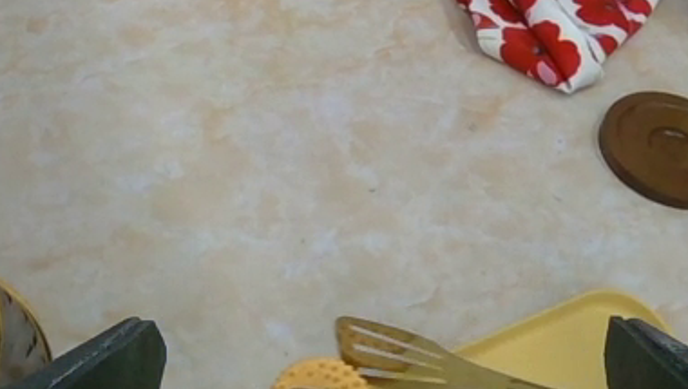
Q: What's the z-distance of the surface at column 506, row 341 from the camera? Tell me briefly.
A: In this image, the depth of the surface at column 506, row 341 is roughly 0.459 metres.
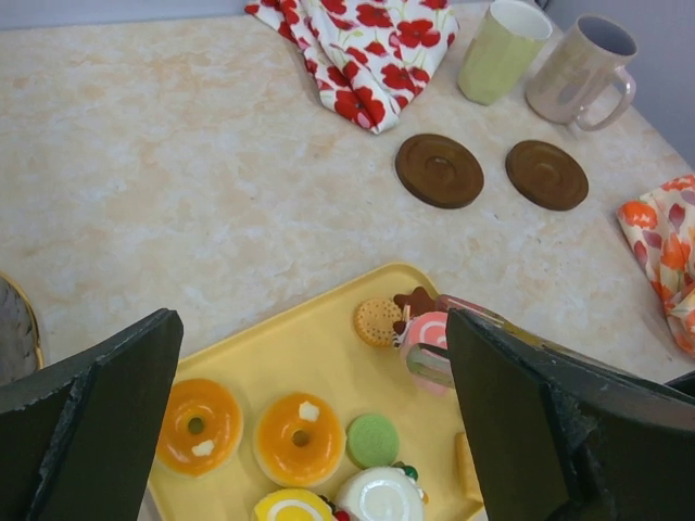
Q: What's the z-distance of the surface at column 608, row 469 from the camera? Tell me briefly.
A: In this image, the depth of the surface at column 608, row 469 is roughly 0.074 metres.
